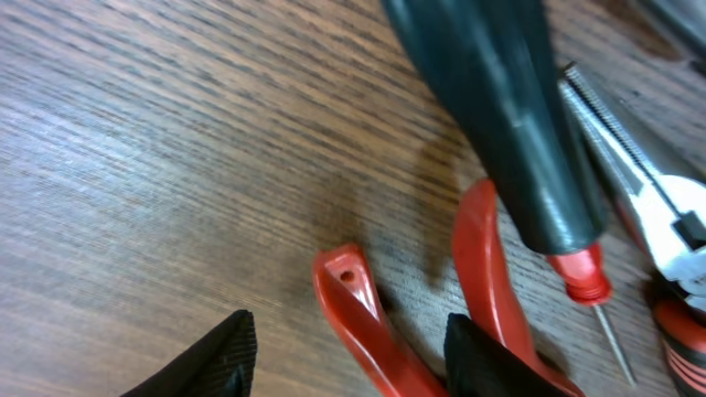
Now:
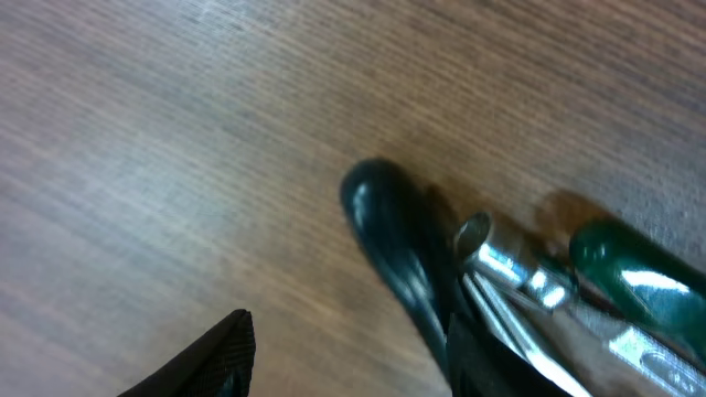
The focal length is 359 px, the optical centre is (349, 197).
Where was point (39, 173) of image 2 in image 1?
out of view
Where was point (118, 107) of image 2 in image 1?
out of view
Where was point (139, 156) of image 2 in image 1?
out of view
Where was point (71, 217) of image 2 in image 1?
out of view
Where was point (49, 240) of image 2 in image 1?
out of view
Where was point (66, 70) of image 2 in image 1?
out of view
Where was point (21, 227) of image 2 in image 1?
out of view
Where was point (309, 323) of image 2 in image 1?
[342, 174]
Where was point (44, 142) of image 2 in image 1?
out of view
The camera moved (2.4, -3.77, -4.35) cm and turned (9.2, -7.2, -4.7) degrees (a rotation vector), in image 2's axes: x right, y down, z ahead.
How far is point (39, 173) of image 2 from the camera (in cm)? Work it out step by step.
Same point in image 1: out of view, so can't triangulate
Depth by eye ≈ 13.5 cm
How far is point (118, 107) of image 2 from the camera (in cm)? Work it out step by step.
Same point in image 1: out of view, so can't triangulate
Depth by eye ≈ 12.0 cm
